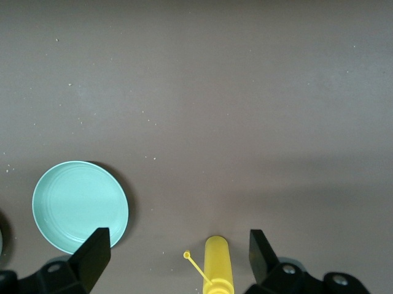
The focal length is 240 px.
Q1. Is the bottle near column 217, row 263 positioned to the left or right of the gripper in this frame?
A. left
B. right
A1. B. right

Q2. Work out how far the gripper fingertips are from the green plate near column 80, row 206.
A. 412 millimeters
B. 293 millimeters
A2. A. 412 millimeters

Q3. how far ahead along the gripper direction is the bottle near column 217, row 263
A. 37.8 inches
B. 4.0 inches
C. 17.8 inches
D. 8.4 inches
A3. D. 8.4 inches

